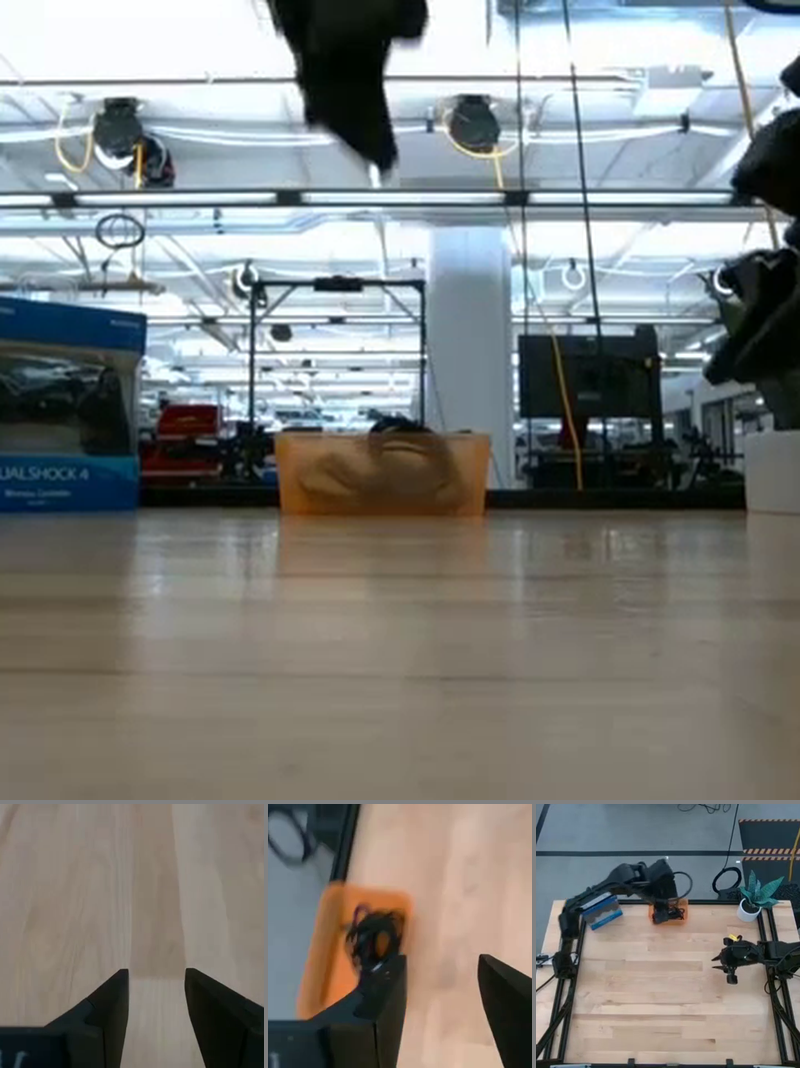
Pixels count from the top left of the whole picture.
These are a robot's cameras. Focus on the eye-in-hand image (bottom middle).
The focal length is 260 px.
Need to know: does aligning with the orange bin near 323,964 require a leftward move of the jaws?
yes
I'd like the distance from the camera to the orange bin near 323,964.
14.6 in
